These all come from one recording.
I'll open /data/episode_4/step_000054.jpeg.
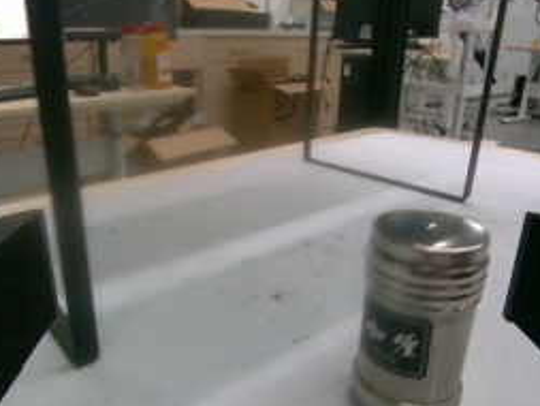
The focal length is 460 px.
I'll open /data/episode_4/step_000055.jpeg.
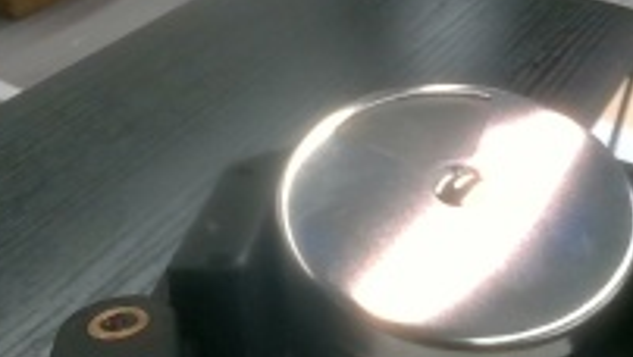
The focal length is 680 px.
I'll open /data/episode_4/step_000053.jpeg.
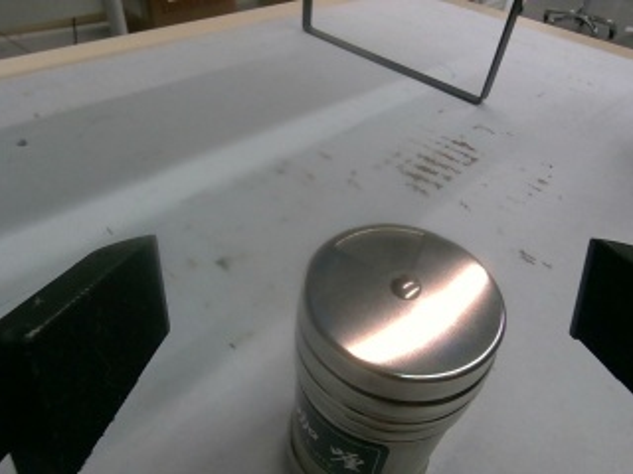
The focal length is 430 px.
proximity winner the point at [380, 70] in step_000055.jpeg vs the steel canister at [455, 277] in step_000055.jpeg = steel canister at [455, 277] in step_000055.jpeg
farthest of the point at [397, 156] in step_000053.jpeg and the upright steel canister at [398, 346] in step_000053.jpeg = point at [397, 156] in step_000053.jpeg
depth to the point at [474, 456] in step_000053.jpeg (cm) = 14
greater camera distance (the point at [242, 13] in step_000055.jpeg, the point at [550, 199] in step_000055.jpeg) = point at [242, 13] in step_000055.jpeg
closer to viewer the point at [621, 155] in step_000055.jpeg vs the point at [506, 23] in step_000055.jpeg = point at [506, 23] in step_000055.jpeg
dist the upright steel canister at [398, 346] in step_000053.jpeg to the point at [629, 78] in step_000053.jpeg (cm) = 46
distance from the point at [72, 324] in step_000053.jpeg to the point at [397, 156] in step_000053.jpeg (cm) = 23
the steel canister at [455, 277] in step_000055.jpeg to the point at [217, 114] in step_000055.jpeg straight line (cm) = 22
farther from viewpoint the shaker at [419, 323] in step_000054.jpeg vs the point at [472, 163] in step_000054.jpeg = point at [472, 163] in step_000054.jpeg
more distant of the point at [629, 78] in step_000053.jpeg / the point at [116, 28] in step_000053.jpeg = point at [116, 28] in step_000053.jpeg
